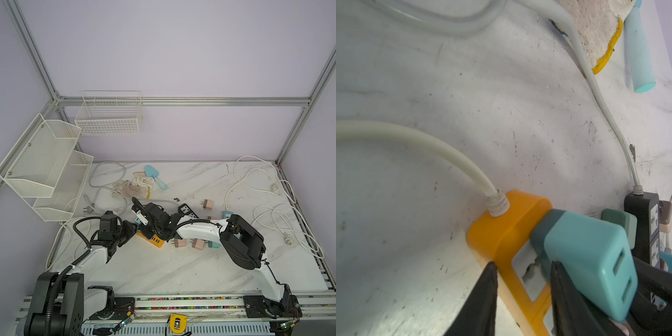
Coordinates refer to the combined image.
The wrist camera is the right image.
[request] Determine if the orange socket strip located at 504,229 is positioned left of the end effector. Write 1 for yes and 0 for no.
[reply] 1
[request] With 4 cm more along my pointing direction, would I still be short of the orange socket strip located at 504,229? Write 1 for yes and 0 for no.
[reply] 0
